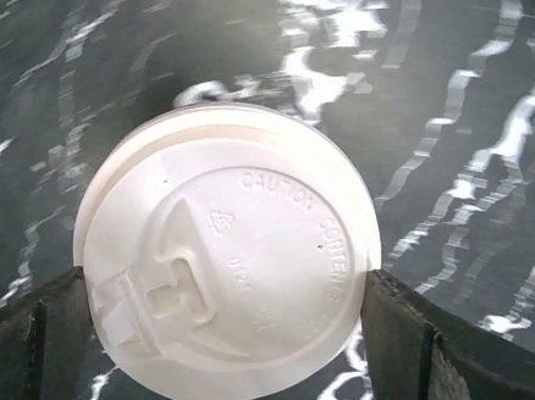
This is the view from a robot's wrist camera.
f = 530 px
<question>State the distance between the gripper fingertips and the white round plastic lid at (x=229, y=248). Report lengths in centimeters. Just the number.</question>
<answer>1.8</answer>
